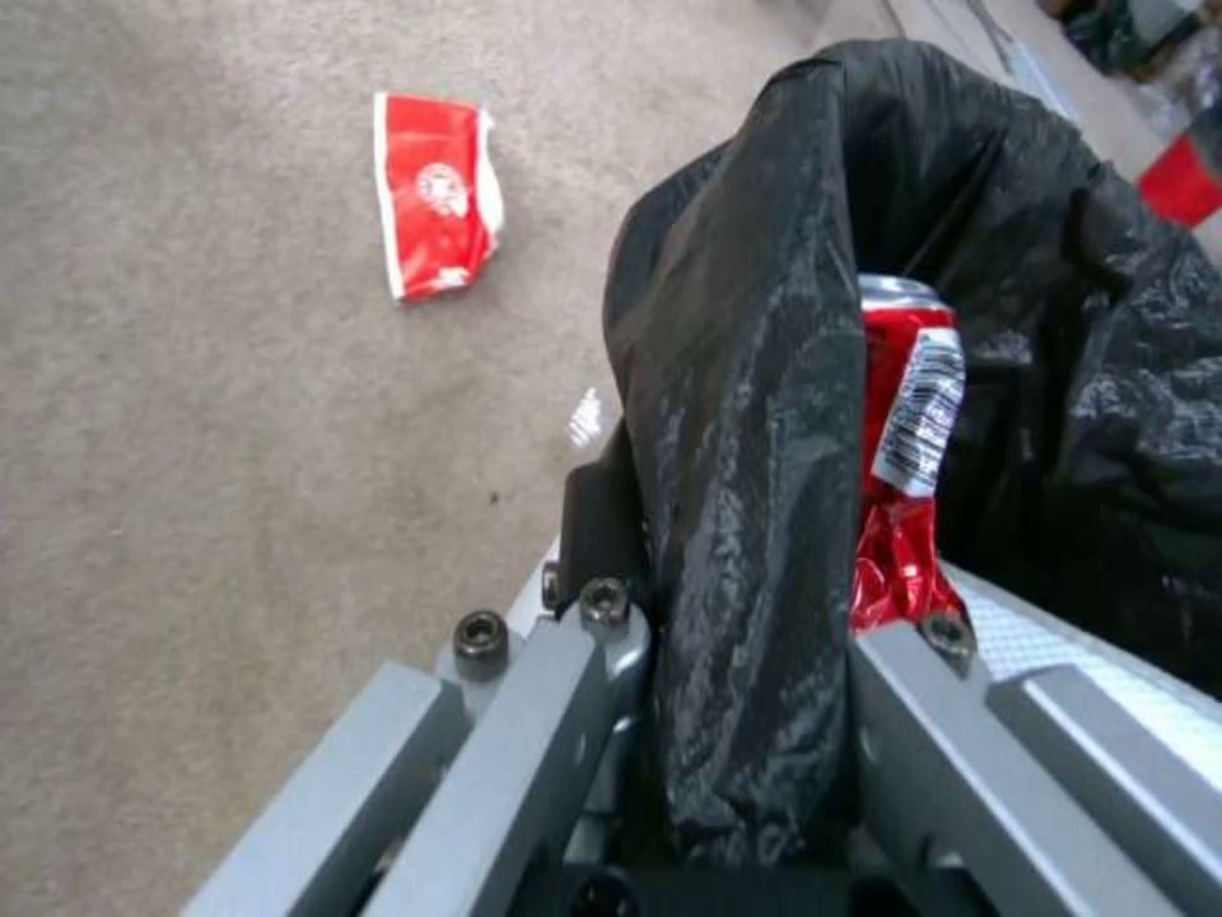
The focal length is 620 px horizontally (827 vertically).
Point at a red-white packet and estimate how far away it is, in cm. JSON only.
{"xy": [438, 191], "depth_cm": 51.2}
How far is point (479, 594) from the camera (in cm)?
42.7
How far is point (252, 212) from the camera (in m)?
0.454
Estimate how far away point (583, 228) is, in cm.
62.3
